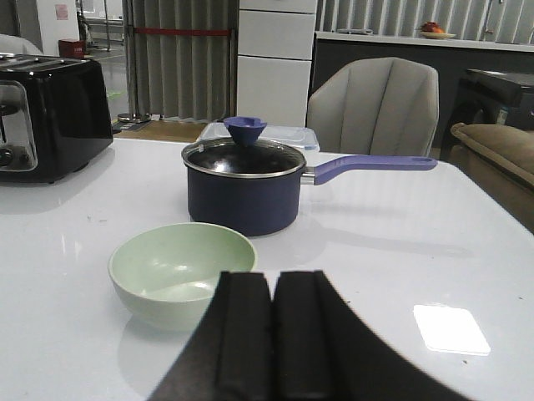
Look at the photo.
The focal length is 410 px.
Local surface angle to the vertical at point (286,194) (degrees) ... 3
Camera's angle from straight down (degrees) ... 66
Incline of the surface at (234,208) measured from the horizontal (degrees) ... 86
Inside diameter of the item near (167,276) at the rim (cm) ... 13.2
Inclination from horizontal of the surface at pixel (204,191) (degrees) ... 86
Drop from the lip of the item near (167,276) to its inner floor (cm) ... 5.4
